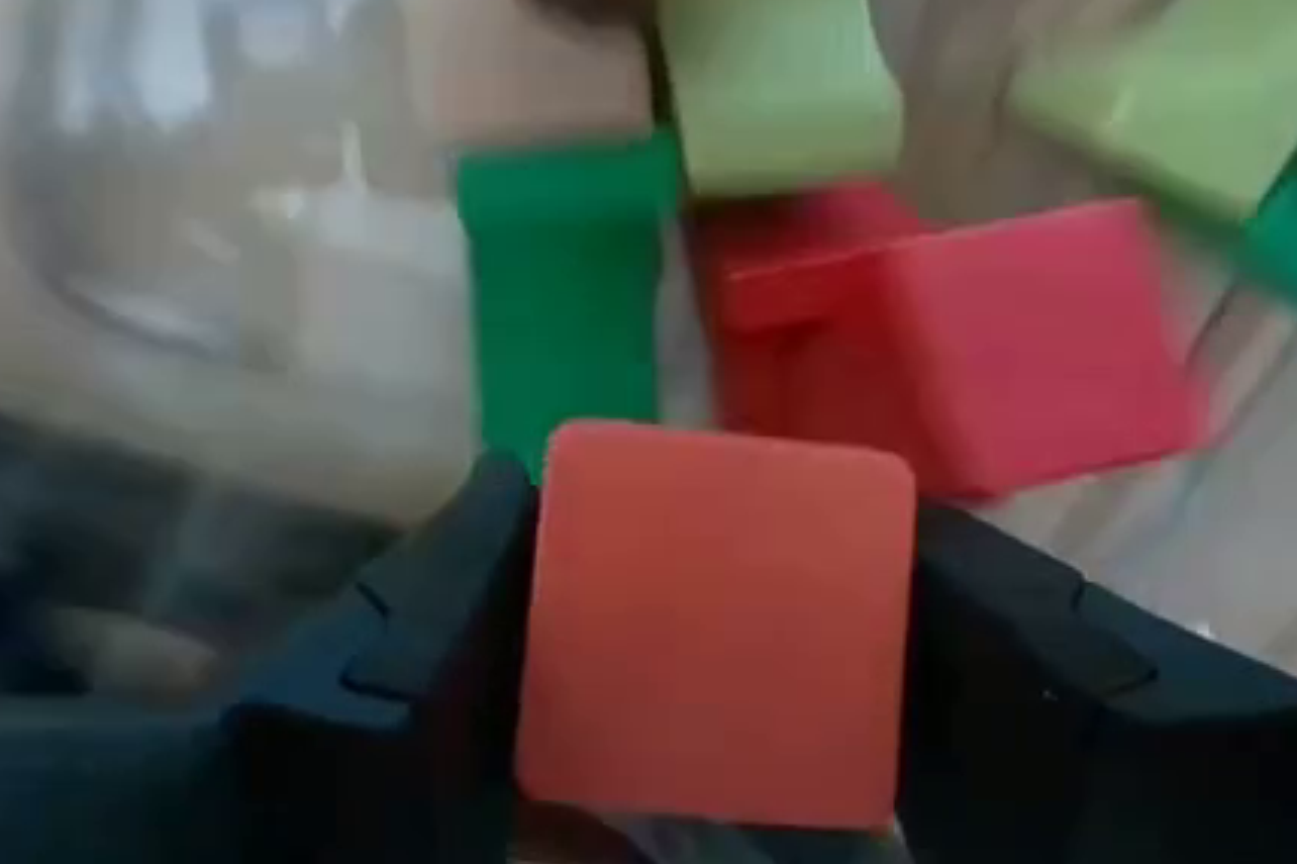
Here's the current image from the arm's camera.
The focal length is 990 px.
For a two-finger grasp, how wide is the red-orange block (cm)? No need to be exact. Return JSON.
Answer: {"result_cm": 3}
